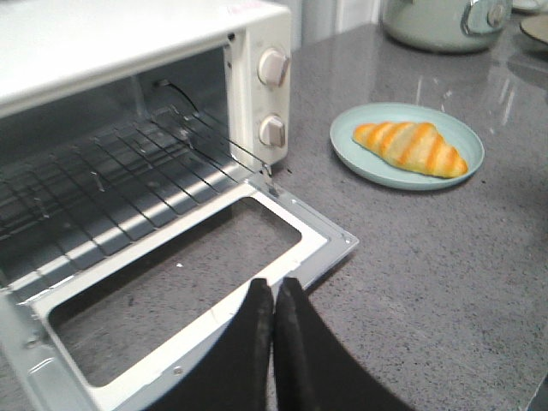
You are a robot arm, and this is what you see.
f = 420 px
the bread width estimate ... 6.6 centimeters.
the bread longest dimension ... 14.4 centimeters.
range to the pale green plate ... 56.8 centimeters.
